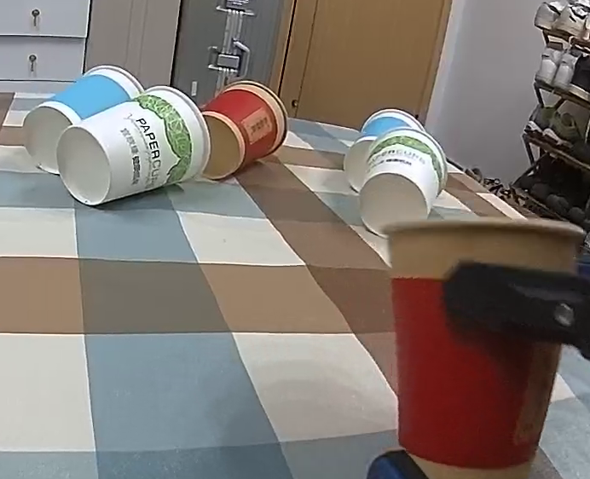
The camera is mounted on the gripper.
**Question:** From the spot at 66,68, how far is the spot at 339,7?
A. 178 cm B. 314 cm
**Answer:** A. 178 cm

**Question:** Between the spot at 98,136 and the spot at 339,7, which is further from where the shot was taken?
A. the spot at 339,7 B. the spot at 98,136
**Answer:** A. the spot at 339,7

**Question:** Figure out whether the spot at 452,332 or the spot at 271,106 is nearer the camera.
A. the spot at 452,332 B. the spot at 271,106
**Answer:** A. the spot at 452,332

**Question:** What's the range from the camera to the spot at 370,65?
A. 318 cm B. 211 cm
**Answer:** A. 318 cm

